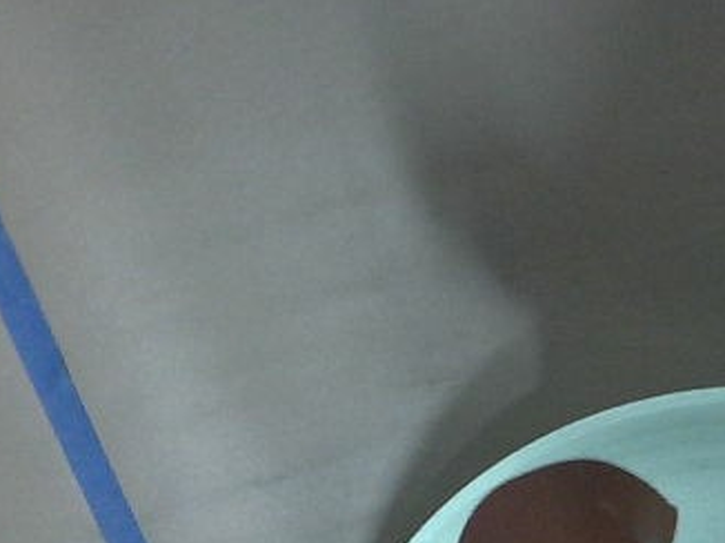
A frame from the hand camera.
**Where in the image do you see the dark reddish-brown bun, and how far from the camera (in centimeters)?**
(557, 530), 15.7 cm

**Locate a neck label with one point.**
not in this picture

